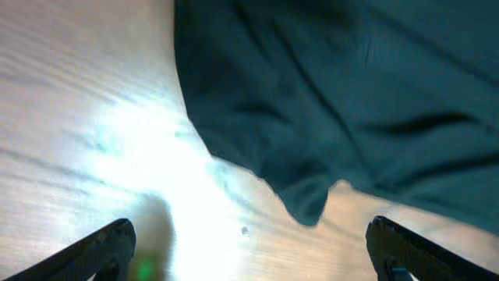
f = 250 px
Determine the lateral and vertical displacement of the end effector required to align it with the dark fabric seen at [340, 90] in the gripper's own frame. -> right by 90 mm and up by 6 mm
How far does the arm still need to advance before the fingertips are even with the dark fabric? -> 182 mm
